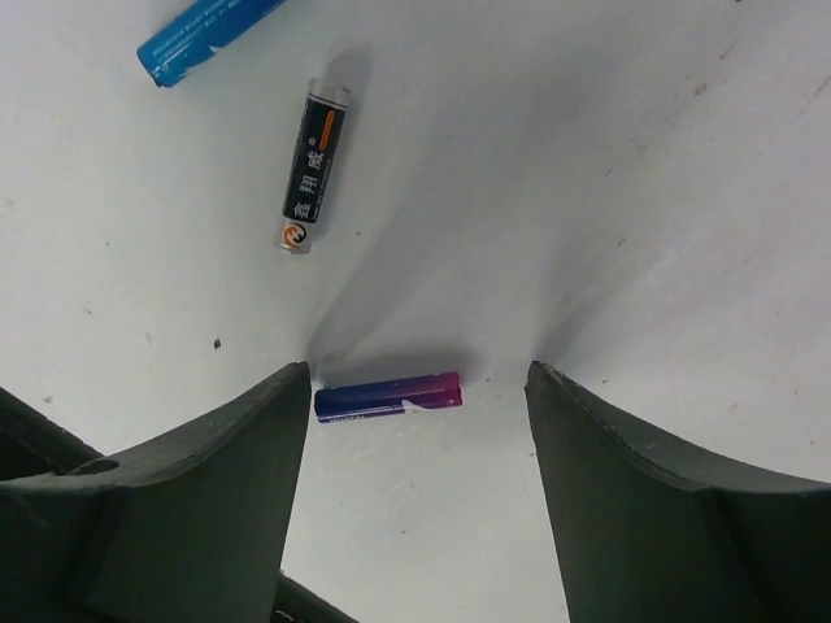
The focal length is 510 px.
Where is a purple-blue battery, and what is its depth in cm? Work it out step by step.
Pixel: (436, 390)
Endpoints: (314, 408), (460, 388)
Size in the image = sqrt((460 - 314)^2 + (408 - 388)^2) = 147 px
Real size: about 4.3 cm
Distance = focal length * real size / size in the image = 510 * 4.3 / 147 = 14.9 cm
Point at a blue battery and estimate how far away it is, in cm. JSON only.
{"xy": [209, 25], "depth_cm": 11.3}
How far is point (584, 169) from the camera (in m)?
0.130
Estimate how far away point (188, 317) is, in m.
0.149
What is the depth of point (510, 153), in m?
0.129
